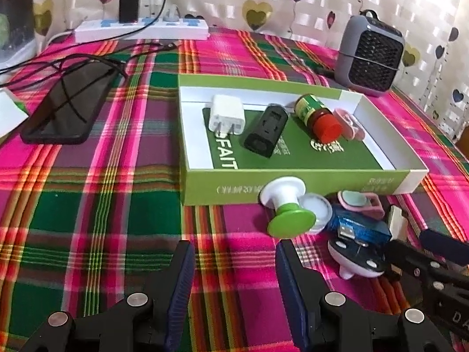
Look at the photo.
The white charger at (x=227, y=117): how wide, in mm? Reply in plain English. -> roughly 32 mm
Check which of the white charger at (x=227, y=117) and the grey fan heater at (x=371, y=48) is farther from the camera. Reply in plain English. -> The grey fan heater lies farther out.
